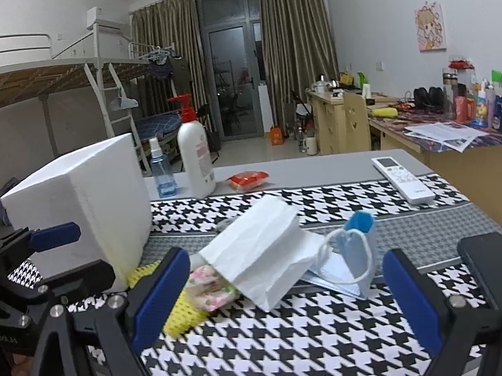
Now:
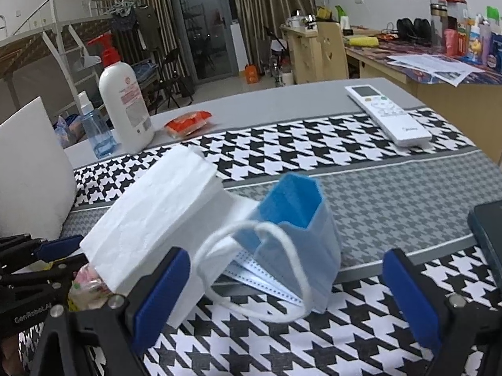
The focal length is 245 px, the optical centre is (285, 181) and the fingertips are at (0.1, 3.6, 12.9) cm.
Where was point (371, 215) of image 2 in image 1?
[392, 247]
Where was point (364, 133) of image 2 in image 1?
[386, 195]
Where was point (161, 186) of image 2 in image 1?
[264, 219]
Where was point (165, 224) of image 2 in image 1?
[269, 241]
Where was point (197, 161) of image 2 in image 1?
[285, 205]
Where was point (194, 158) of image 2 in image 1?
[282, 203]
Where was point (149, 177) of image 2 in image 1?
[253, 212]
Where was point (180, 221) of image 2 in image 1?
[276, 241]
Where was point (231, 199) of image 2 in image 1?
[303, 233]
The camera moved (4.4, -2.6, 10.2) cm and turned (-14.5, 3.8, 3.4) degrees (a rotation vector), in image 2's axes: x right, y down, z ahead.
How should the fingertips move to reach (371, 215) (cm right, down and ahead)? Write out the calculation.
Same point in image 1: (392, 247)
Lens distortion: too large to triangulate
Estimated depth: about 18.7 cm
Right of the camera: about 6.9 cm
Down from the camera: about 2.8 cm
Offset = (right, down, depth) - fingertips = (6.9, 2.8, 18.7) - (0.1, 3.6, 12.9) = (6.8, -0.8, 5.8) cm
Between the fingers? no
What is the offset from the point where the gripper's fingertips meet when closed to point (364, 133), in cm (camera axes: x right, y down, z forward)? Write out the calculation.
Same point in image 1: (386, 195)
Lens distortion: small
With the camera's turn undone = (386, 195) rotated by (14.5, -3.8, -3.4) degrees = (368, 127)
Disparity in y = 127 - 133 = -6 px, too small to triangulate
Estimated depth: about 28.7 cm
Right of the camera: about 9.7 cm
Down from the camera: about -5.9 cm
Offset = (right, down, depth) - fingertips = (9.7, -5.9, 28.7) - (0.1, 3.6, 12.9) = (9.6, -9.5, 15.8) cm
Between the fingers? no
